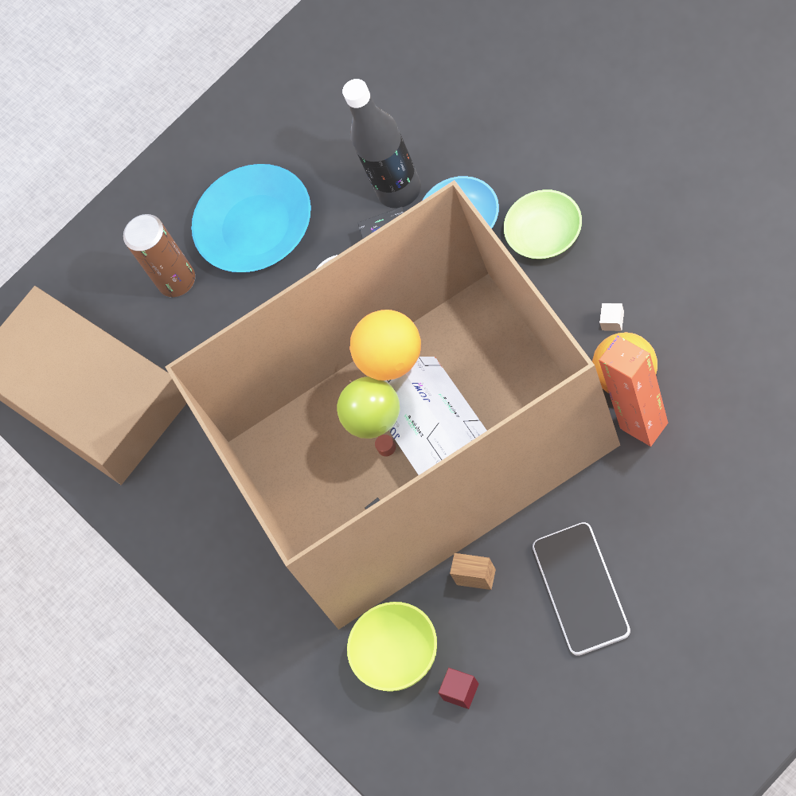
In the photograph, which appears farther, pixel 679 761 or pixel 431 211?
pixel 431 211

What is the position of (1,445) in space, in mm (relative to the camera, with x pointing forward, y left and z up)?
(3464, 727, -87)

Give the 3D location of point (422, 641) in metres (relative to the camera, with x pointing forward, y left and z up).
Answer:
(2.199, -0.028, -0.284)

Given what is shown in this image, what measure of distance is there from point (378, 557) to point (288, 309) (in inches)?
12.33

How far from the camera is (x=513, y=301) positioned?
7.617ft

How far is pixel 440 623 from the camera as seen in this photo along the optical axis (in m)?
2.210

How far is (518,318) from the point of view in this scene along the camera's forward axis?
7.720 ft

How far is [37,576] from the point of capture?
333.2 centimetres

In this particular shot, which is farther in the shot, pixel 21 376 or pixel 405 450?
pixel 21 376

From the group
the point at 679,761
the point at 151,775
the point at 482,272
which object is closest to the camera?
the point at 679,761

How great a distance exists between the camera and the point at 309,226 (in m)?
2.486

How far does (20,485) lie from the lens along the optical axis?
3.419 meters

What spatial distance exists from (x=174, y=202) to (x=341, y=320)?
386 mm

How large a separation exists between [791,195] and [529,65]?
1.327 feet

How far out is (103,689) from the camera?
126.40 inches

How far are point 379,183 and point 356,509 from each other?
427 mm

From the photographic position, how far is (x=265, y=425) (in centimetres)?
237.2
